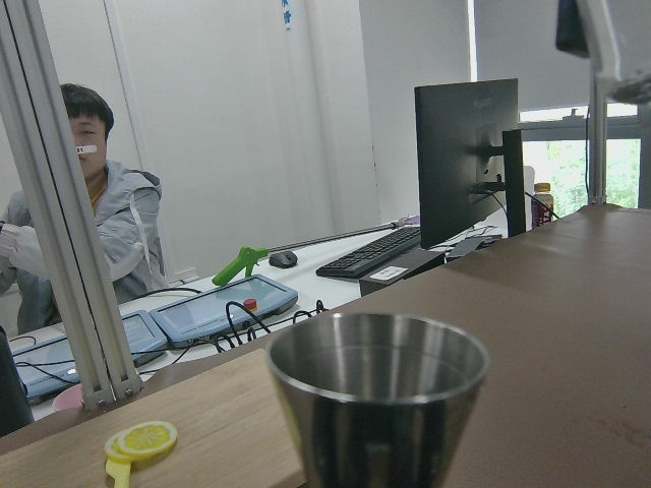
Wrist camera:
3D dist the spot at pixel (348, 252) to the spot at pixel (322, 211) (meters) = 1.34
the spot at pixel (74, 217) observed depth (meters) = 0.54
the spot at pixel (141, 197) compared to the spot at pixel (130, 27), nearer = spot at pixel (141, 197)
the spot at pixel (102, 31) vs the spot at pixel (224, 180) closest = spot at pixel (102, 31)
